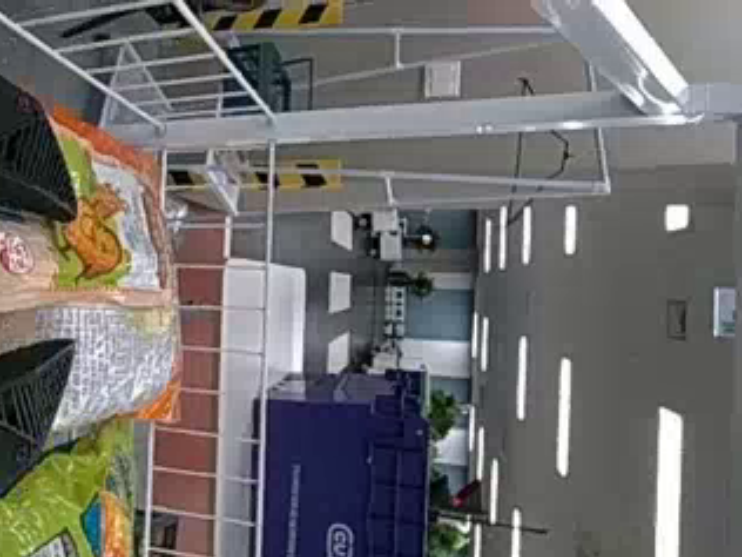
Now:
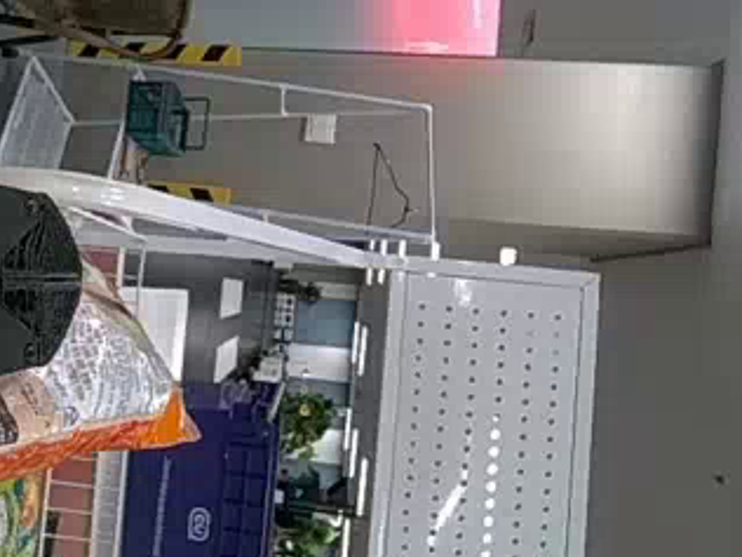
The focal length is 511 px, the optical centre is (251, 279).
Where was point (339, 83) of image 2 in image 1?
[461, 25]
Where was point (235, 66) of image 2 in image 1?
[338, 24]
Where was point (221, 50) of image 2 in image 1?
[320, 9]
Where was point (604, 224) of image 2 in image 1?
out of view
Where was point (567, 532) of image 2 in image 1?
out of view
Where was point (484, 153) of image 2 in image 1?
hidden
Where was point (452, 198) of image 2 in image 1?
[617, 143]
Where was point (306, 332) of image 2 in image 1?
[419, 326]
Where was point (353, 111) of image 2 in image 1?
[481, 54]
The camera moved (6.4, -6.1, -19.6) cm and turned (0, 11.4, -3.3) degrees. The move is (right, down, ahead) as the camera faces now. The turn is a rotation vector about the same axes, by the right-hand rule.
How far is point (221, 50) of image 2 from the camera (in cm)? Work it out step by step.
In image 1: (320, 9)
Lens distortion: small
With the camera's turn undone = (320, 9) rotated by (0, -11.4, 3.3) degrees = (233, 13)
Disparity in y = 13 - 50 = -37 px
Pixels from centre = 13 - 279 = -266 px
Depth = (focal length * move down - pixels from centre * move ahead) / disparity = (511 * (-6.1) - (-266) * (-19.6)) / (-37) = (-3117.1 - 5213.6) / (-37) = -8330.7 / (-37) = 225.2 cm
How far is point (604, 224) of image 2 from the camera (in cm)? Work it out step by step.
In image 1: out of view, so can't triangulate
Estimated depth ~ 198.9 cm
